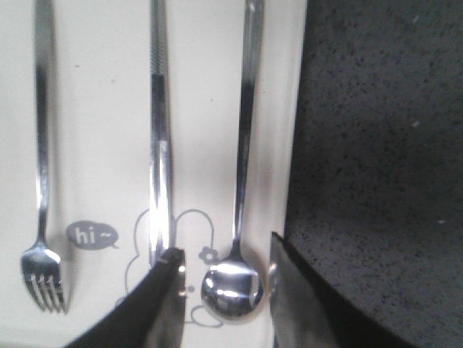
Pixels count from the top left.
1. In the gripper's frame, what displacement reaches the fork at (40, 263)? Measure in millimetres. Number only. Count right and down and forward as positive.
-106, 53, 83
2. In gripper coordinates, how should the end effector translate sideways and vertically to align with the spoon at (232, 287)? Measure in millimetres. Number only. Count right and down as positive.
2, 66
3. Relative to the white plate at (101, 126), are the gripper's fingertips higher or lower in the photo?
Lower.
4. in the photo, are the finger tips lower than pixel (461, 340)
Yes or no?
No.
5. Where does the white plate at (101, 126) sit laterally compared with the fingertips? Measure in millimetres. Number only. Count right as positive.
-73
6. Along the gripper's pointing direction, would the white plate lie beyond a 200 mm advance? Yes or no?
No.
